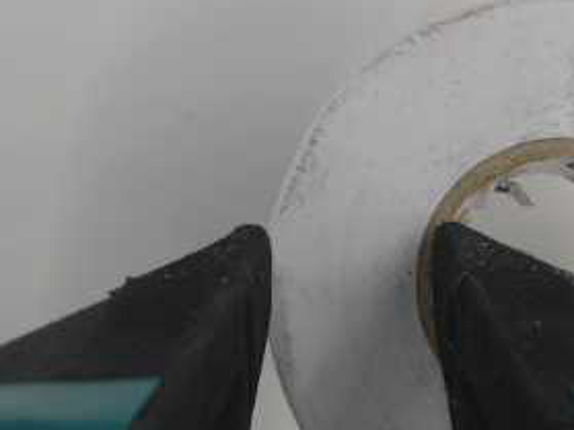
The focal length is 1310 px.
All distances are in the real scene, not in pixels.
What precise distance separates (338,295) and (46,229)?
80 mm

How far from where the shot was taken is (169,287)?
0.12 m

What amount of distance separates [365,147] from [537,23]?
1.01 inches

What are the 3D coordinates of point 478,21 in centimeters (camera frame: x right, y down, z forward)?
(2.3, -2.3, 15.9)

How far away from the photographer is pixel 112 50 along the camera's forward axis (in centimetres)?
22.4

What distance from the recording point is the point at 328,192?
6.31 inches

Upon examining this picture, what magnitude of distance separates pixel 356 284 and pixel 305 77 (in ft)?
0.22

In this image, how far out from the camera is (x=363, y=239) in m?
0.16

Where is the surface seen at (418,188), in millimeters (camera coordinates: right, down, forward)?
(16, -3, 160)

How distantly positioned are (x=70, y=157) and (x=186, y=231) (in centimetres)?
2.4

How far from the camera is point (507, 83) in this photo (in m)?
0.16

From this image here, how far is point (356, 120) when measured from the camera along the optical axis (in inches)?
6.30

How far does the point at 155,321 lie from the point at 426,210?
0.06 m

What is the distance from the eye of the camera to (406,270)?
160 mm

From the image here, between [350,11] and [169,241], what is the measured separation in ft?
0.16

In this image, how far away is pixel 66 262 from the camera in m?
0.22

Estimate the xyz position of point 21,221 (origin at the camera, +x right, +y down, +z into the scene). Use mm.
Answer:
(-45, 1, 225)

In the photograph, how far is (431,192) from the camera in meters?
0.16
